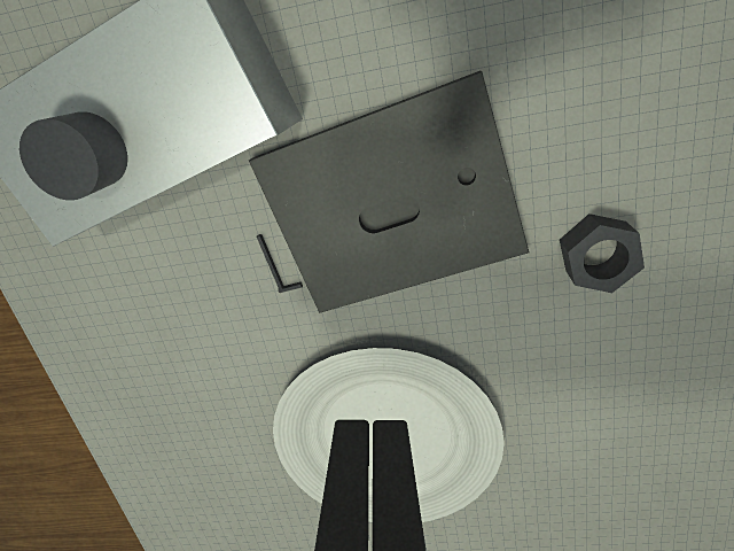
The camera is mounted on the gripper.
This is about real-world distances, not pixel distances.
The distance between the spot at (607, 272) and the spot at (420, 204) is 12 centimeters.
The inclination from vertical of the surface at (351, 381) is 68 degrees.
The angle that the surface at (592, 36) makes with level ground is 0 degrees.
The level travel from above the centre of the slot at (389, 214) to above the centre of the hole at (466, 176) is 5 centimeters.
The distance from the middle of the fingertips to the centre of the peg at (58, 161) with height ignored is 16 centimeters.
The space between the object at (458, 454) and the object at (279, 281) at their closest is 5 centimeters.
